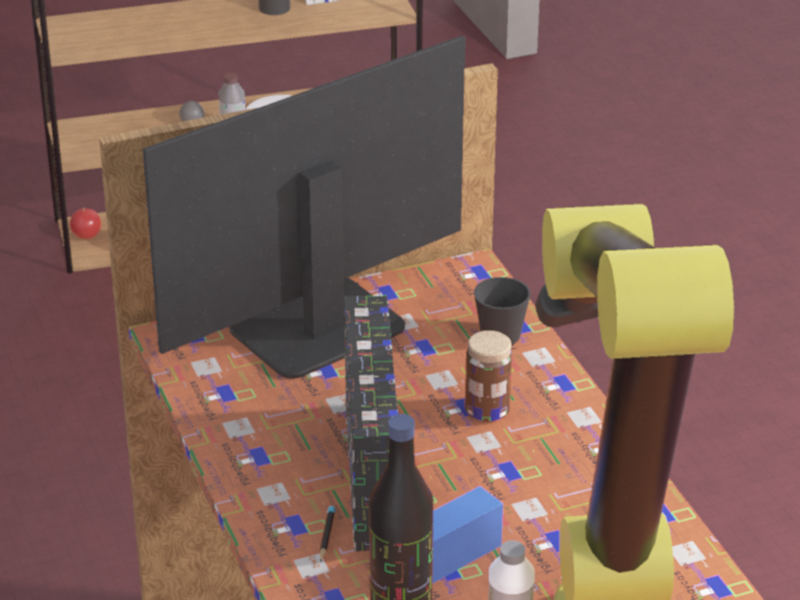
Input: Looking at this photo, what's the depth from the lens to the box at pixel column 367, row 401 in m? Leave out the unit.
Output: 2.59
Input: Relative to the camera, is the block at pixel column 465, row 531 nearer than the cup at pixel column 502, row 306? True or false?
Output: True.
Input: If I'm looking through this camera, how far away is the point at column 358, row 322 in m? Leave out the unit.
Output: 2.73
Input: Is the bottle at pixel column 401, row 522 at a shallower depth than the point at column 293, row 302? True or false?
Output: True.
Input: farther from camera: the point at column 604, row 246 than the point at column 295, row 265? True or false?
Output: False.
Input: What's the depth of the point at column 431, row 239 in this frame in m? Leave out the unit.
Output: 3.10
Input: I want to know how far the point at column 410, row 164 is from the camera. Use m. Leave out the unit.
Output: 3.00
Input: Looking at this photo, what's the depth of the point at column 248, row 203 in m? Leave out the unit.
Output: 2.84
